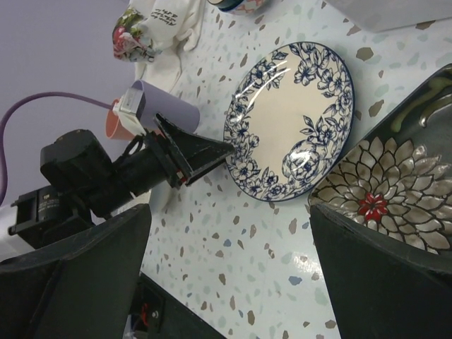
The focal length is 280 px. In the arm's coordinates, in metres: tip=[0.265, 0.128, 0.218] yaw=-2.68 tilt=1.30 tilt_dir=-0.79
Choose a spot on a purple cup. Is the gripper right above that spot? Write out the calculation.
Purple cup: at (178, 111)
Spot straight below the gripper: (380, 227)
Error right in the picture ≈ -0.317 m
Error up in the picture ≈ 0.239 m
Picture right, in the arm's axes = (cos(yaw), sin(yaw)) = (cos(-2.68), sin(-2.68)) = (-0.895, -0.445)
Picture up, in the arm's axes = (-sin(yaw), cos(yaw)) = (0.445, -0.895)
Move = error right · picture right + error up · picture up = -0.317 · (-0.895, -0.445) + 0.239 · (0.445, -0.895) = (0.390, -0.073) m
Goal = tip + move = (0.265, 0.128) + (0.390, -0.073) = (0.655, 0.055) m
Length of the move = √(0.390² + (-0.073)²) = 0.397 m
Lined up (within 0.02 m)? 0.397 ≥ 0.02, so no
